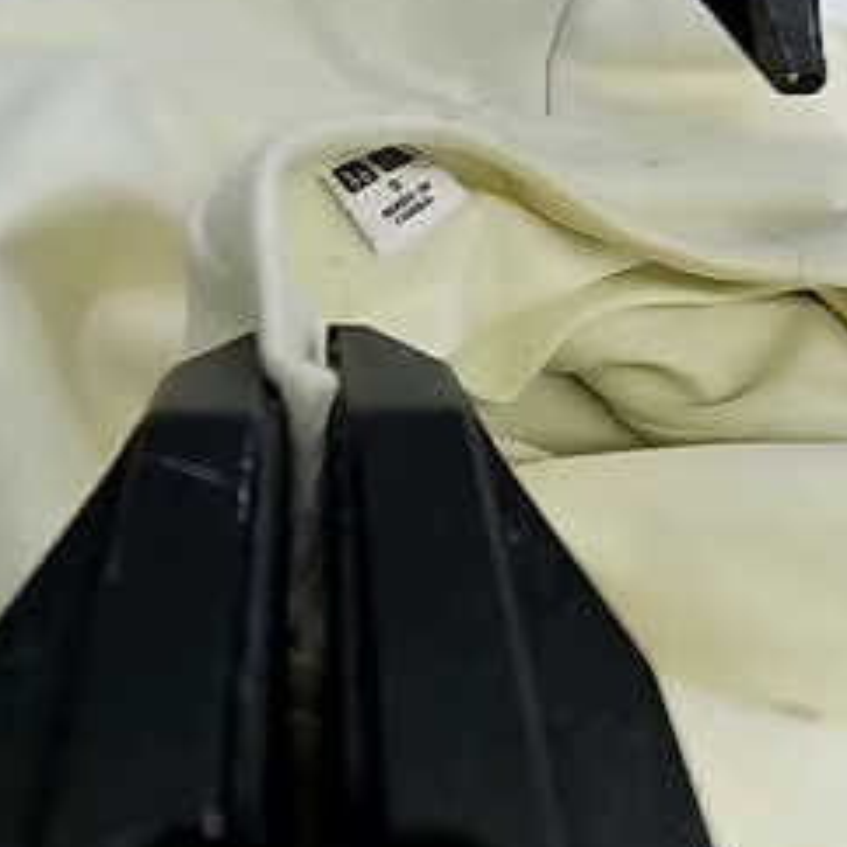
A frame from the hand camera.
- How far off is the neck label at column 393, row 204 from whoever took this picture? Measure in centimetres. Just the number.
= 14.9
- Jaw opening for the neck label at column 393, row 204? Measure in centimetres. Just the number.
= 1.4
